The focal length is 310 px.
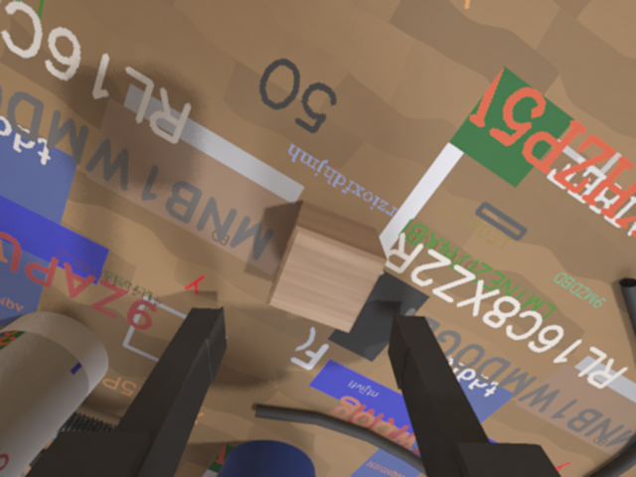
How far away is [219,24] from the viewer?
108mm

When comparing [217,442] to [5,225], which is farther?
[217,442]

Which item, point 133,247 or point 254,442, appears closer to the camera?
point 133,247

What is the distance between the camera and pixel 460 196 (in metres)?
0.128

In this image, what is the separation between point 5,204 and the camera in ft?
0.451

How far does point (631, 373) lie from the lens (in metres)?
0.159

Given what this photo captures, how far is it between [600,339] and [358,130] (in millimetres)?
156

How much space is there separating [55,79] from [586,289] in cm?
23.9

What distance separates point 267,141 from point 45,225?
0.362ft

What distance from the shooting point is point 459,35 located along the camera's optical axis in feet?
0.349

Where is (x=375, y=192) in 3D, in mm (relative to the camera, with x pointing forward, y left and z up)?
(128, -24, 19)

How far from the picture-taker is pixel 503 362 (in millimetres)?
160

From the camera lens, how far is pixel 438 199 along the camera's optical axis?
12.8cm

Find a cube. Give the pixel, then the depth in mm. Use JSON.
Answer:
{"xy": [327, 267], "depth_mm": 105}

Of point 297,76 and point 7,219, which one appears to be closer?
point 297,76

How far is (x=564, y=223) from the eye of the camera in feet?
0.427

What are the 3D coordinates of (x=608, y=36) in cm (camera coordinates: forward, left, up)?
(10.5, -9.8, 6.8)

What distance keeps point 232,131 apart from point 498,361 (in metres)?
0.169
